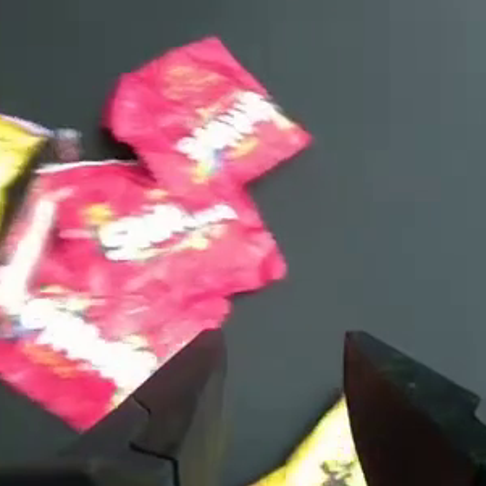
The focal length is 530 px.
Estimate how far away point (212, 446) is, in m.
0.091
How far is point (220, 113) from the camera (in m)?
0.237
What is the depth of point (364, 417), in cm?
9.0
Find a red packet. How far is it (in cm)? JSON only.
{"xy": [204, 125], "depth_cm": 23.1}
